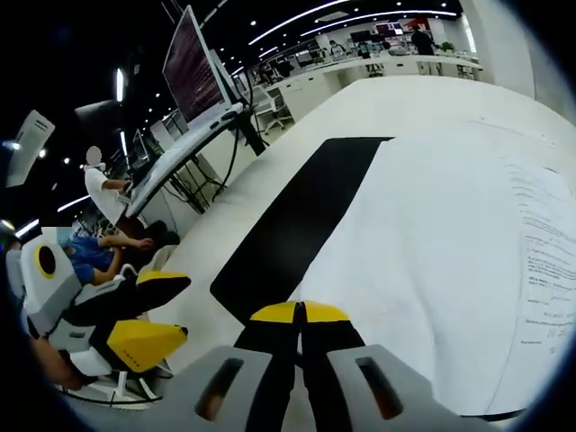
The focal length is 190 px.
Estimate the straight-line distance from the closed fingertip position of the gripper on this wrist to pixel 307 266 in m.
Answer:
0.048

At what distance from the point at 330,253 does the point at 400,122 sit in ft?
0.940

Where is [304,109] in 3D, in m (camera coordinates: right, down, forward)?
(0.129, -1.540, 2.302)

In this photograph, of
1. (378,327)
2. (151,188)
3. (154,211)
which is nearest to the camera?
(378,327)

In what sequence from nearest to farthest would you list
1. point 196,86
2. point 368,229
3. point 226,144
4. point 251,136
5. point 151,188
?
point 368,229, point 151,188, point 196,86, point 251,136, point 226,144

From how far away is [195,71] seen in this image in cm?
23.3

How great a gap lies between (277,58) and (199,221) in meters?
5.413

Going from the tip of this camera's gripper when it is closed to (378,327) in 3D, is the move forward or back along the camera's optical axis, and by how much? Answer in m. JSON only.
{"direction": "back", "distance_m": 0.021}

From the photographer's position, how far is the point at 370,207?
0.181 meters

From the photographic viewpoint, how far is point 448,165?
0.164 m

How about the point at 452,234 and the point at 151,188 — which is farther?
the point at 151,188

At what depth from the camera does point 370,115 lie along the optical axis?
1.130ft

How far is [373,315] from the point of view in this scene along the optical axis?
0.369ft

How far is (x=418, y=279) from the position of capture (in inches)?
4.43

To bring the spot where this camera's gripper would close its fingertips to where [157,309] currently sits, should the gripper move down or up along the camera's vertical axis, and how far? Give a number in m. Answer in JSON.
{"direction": "down", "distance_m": 0.077}

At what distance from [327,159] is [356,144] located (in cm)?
5.8

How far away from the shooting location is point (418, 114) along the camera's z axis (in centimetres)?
27.7

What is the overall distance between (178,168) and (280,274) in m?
0.229

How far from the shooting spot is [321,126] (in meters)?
0.394

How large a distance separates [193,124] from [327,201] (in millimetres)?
436

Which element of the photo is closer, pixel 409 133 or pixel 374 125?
pixel 409 133

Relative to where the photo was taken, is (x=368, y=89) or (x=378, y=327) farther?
(x=368, y=89)

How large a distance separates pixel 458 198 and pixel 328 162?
190 mm

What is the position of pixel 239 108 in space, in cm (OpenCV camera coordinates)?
(-9.3, -18.8, 26.8)

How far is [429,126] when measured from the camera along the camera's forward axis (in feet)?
0.778

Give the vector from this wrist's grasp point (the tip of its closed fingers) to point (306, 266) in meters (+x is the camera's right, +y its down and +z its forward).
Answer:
(0.006, -0.020, 0.044)

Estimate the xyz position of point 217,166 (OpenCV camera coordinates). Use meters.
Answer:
(-0.751, -0.529, 1.672)
